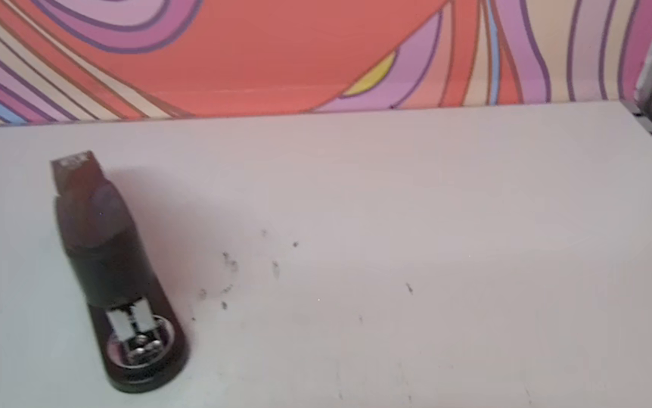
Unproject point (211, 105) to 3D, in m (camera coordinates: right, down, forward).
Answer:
(-0.096, -0.076, 0.449)

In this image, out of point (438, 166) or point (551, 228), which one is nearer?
point (551, 228)

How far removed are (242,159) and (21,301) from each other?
15.8cm

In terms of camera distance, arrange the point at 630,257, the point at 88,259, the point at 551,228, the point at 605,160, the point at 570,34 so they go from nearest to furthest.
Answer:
the point at 88,259, the point at 630,257, the point at 551,228, the point at 605,160, the point at 570,34

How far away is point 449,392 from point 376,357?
37 millimetres

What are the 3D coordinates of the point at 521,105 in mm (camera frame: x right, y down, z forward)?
(160, -73, 412)

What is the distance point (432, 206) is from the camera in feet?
1.046

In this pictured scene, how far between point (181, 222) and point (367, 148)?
0.139 m

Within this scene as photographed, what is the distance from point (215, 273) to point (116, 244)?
0.087 m

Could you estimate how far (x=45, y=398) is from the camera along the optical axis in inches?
8.99

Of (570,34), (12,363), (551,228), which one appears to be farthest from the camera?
(570,34)

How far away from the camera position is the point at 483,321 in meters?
0.248

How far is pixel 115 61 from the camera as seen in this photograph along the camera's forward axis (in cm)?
43.1

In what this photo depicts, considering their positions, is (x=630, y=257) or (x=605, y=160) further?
(x=605, y=160)

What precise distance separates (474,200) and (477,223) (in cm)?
2.2

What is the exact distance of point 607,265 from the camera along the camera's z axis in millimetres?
273

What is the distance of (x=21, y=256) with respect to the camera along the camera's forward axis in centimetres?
30.2

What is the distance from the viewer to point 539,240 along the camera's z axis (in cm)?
29.1

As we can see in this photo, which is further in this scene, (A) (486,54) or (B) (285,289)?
(A) (486,54)

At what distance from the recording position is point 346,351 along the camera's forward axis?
239 millimetres

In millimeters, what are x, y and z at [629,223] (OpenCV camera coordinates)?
(186, 12, 298)

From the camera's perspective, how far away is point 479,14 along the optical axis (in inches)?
16.22

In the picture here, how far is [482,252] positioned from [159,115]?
0.986ft
